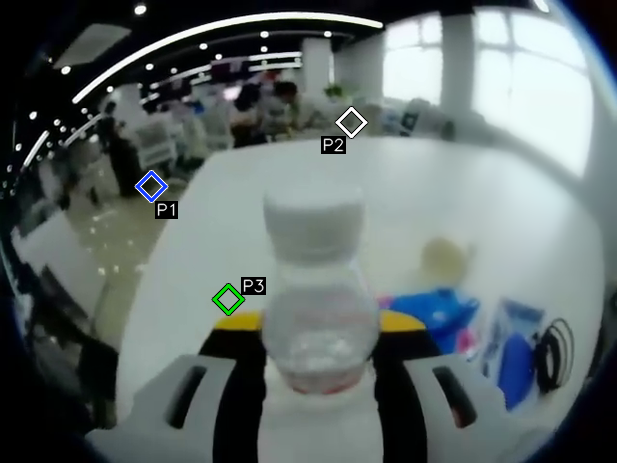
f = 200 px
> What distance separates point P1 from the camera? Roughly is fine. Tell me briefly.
Close to 2.3 m.
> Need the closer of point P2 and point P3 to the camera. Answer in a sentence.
The nearer one is point P3.
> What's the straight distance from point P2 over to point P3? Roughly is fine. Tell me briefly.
Around 3.2 m.
